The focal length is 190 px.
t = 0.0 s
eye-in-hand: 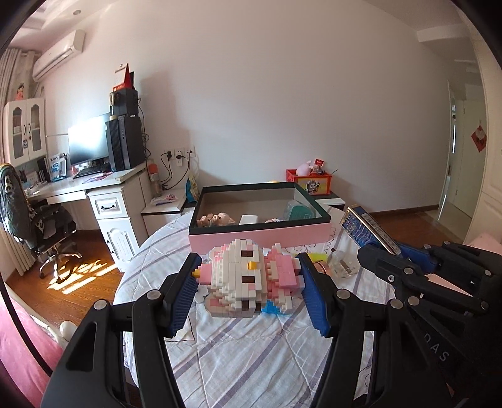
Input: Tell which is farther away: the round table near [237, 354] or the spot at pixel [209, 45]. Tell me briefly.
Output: The spot at pixel [209, 45].
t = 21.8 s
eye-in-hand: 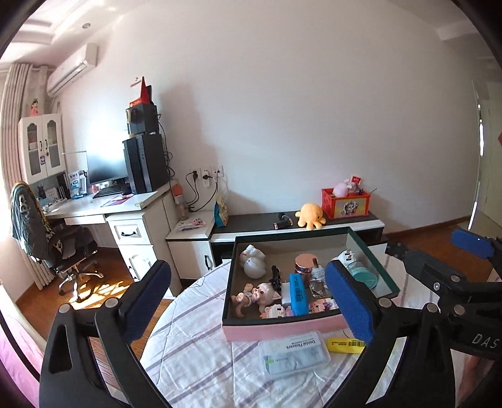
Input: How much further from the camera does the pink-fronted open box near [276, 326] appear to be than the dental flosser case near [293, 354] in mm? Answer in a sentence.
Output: The gap is 37 mm.
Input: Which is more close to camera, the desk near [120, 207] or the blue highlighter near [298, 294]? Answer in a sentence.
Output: The closer one is the blue highlighter.
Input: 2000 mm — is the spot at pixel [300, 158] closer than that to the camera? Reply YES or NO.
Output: YES
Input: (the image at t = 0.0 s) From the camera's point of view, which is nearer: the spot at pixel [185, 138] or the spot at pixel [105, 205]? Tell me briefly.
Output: Going with the spot at pixel [105, 205].
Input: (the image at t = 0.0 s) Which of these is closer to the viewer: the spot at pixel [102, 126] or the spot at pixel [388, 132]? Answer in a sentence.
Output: That's the spot at pixel [102, 126].
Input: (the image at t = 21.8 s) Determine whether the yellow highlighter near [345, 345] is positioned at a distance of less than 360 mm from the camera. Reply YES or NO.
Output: YES
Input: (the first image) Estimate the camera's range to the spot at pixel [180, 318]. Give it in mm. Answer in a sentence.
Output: It's about 74 mm away.
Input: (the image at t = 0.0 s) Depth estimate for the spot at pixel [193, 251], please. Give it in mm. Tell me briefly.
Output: About 352 mm from the camera.
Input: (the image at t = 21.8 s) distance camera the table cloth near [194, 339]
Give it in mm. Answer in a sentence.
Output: I'd say 240 mm.
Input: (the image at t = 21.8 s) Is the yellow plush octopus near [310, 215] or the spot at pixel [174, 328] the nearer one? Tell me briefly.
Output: the spot at pixel [174, 328]
